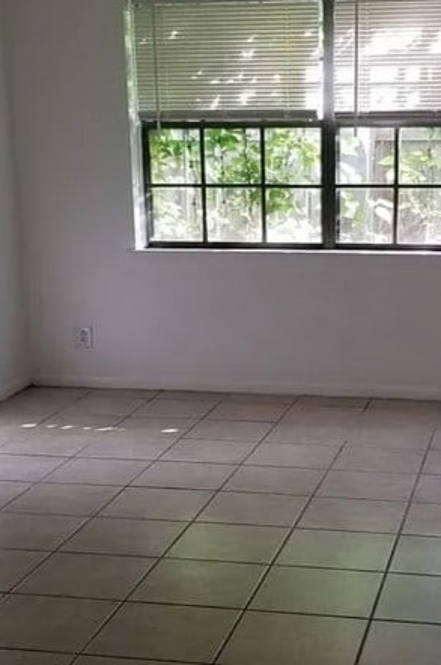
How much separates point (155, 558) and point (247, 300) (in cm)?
215

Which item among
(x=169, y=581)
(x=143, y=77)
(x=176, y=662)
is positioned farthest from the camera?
(x=143, y=77)

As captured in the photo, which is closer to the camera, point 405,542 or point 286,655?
point 286,655

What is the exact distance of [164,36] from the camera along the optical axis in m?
4.90

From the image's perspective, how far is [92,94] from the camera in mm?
5009

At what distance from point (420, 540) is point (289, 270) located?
2.07 meters

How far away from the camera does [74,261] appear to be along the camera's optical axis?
524 cm

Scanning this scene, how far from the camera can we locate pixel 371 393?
498cm

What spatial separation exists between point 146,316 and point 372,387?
50.2 inches

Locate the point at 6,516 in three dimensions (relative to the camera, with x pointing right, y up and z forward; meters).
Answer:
(-0.78, -0.67, 3.55)

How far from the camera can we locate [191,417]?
473 cm

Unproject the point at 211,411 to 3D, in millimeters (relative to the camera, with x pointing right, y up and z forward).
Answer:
(-44, -397, 4818)

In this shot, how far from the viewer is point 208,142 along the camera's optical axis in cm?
499

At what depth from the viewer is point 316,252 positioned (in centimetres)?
493

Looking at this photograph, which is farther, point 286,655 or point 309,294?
point 309,294

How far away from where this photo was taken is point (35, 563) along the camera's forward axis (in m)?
3.15

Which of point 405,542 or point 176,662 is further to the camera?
point 405,542

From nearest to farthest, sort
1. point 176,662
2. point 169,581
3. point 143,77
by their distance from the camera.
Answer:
point 176,662 → point 169,581 → point 143,77

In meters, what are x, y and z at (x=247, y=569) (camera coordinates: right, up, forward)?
(0.09, -0.75, 3.04)

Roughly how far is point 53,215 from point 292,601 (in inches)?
118

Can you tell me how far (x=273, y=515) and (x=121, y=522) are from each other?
547mm

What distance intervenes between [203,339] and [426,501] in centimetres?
193

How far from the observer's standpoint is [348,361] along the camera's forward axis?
4992 millimetres
